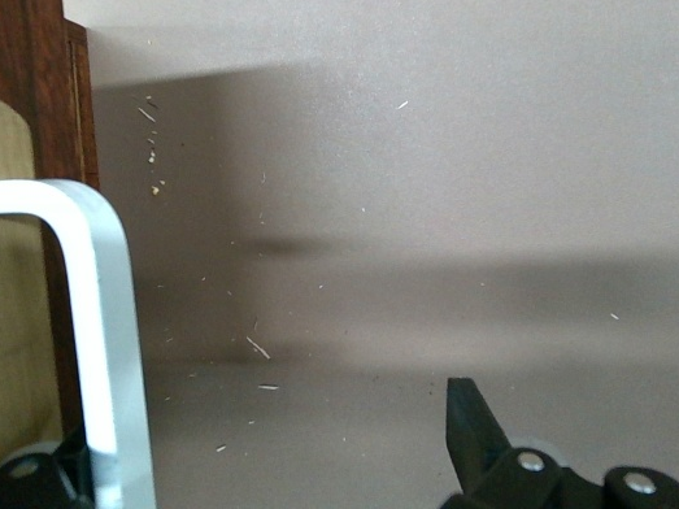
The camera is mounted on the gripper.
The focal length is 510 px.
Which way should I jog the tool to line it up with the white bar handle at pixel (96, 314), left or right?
Left.
